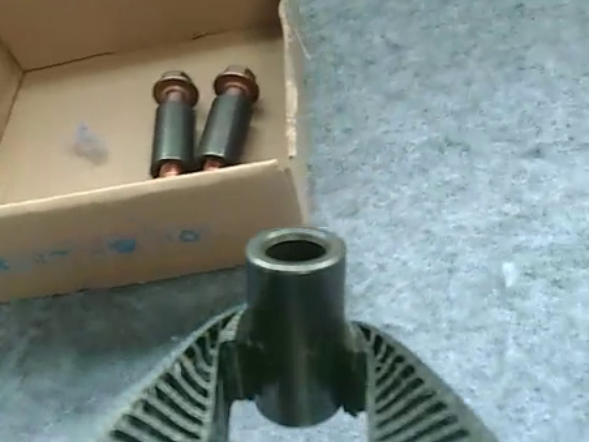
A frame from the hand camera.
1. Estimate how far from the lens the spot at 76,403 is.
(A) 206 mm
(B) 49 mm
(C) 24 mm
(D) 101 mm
A
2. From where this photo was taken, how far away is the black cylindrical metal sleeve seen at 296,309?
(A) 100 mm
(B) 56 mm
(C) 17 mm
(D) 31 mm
A
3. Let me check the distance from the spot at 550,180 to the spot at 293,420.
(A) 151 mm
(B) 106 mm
A
